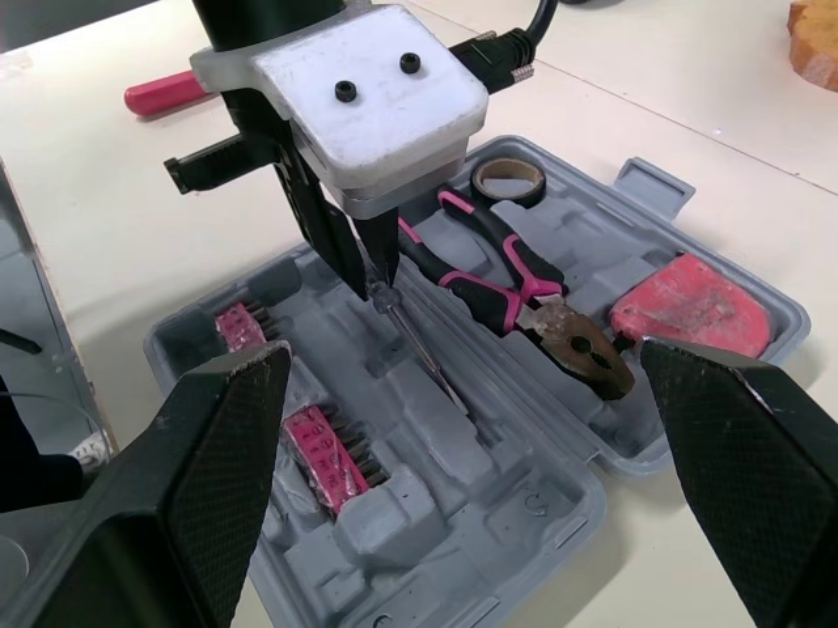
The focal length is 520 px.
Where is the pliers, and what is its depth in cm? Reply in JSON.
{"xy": [537, 310], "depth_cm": 24.1}
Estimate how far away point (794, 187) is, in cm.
28.8
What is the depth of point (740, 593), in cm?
7.4
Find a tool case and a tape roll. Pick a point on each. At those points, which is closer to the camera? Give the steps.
Tool case: at (490, 497), depth ≈ 19.6 cm
Tape roll: at (499, 179), depth ≈ 30.9 cm
Comparison: 19.6 < 30.9
Answer: tool case
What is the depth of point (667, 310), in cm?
22.6
